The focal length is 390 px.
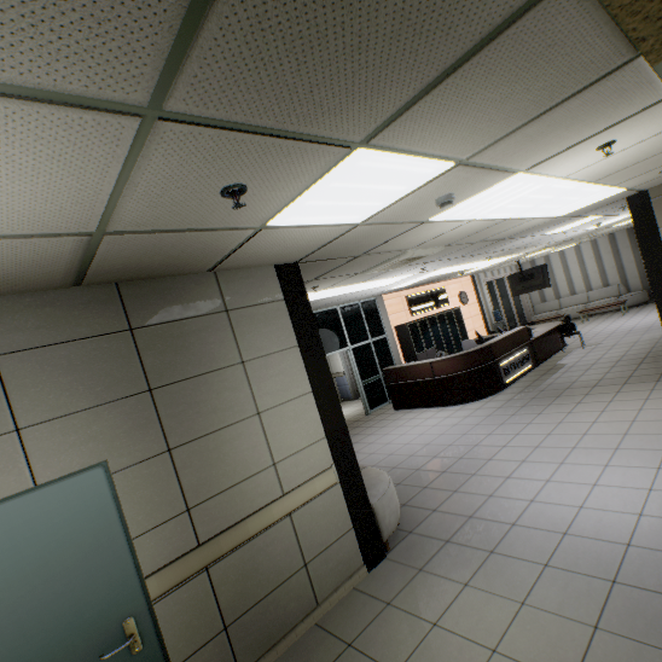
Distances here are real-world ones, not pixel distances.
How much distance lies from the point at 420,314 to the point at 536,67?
12166 millimetres

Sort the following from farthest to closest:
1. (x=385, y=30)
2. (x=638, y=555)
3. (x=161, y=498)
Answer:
1. (x=638, y=555)
2. (x=161, y=498)
3. (x=385, y=30)

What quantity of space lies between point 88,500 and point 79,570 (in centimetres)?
40

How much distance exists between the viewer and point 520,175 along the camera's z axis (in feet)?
11.1

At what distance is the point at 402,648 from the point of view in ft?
9.32

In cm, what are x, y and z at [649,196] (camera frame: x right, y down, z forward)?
(532, -224, 650)

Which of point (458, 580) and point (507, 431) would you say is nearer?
point (458, 580)

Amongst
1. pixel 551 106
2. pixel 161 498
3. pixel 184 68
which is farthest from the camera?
pixel 161 498

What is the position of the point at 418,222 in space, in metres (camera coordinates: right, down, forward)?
(0.90, -1.10, 4.01)

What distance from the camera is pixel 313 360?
3986 mm

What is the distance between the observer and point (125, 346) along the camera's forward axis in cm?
293

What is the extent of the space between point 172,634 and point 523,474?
4308 mm

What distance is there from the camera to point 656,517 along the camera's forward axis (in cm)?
343

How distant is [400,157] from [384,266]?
370cm

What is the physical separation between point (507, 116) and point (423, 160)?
486 mm

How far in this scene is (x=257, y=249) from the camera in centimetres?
321

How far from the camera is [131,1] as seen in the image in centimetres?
93

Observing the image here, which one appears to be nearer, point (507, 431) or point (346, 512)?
point (346, 512)

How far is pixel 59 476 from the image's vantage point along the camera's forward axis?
8.26ft

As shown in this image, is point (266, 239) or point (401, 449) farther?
point (401, 449)

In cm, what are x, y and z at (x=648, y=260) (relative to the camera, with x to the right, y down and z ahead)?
(544, -120, 664)

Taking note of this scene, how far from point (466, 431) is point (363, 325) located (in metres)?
5.25

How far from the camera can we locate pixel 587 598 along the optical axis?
2794 millimetres
